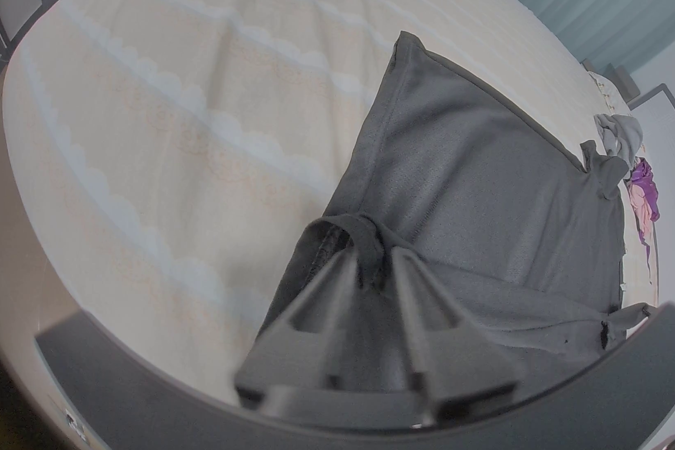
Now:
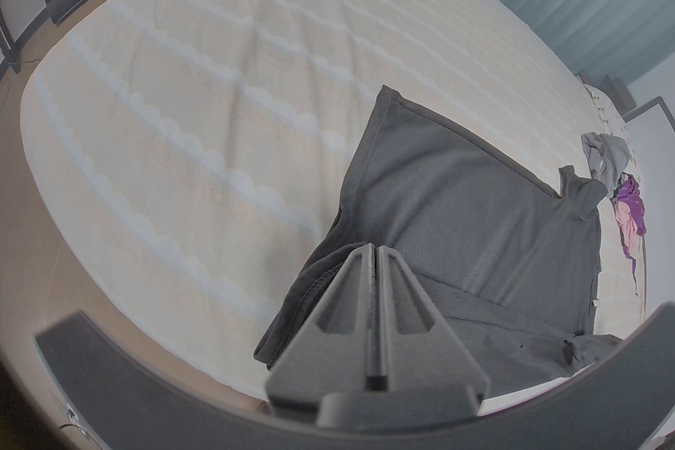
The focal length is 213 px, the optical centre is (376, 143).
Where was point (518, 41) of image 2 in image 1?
[525, 22]
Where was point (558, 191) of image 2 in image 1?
[583, 166]
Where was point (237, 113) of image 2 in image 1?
[228, 49]
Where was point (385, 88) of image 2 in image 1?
[404, 34]
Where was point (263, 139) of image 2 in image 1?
[257, 77]
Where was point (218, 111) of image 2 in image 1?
[206, 48]
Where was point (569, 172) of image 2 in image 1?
[590, 147]
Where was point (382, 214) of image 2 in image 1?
[413, 171]
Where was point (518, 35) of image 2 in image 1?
[524, 17]
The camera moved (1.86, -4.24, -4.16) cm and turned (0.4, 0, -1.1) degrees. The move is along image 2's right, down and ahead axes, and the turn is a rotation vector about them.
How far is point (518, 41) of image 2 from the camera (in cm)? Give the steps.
In image 1: (525, 22)
Lens distortion: too large to triangulate
Estimated depth ≈ 64.1 cm
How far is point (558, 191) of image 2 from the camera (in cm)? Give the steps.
In image 1: (583, 166)
Lens distortion: too large to triangulate
Estimated depth ≈ 32.7 cm
